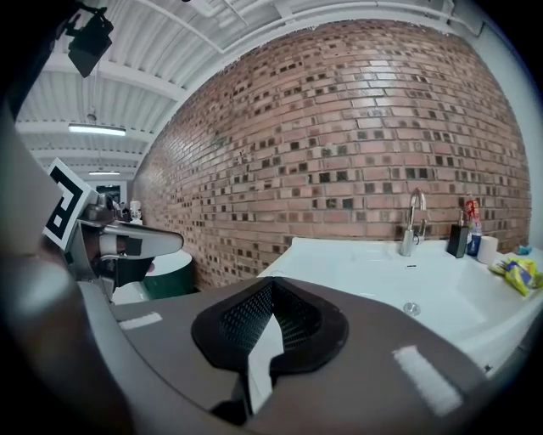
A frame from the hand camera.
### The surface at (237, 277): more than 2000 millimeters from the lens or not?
no

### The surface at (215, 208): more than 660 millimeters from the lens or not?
yes

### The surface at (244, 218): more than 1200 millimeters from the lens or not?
no

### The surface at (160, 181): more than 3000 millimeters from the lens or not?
no

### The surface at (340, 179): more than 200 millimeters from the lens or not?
yes

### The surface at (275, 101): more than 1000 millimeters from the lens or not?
no

